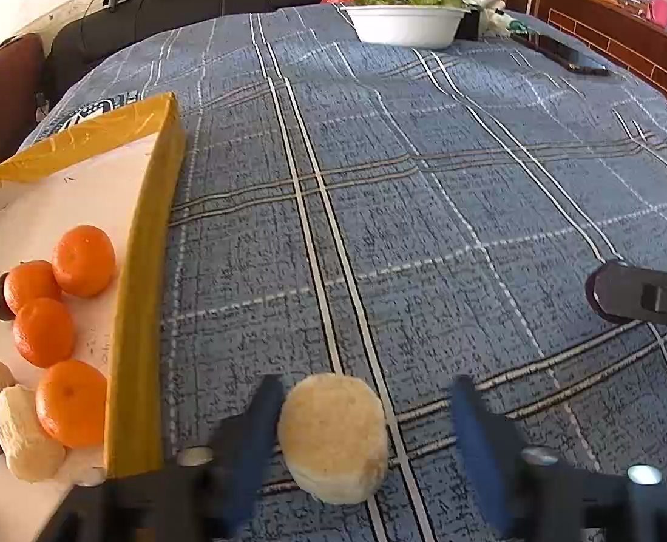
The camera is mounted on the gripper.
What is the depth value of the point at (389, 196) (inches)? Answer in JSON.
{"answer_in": 8.3}
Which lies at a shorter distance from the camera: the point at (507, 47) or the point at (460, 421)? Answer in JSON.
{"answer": "point at (460, 421)"}
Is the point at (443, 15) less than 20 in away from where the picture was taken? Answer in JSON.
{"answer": true}
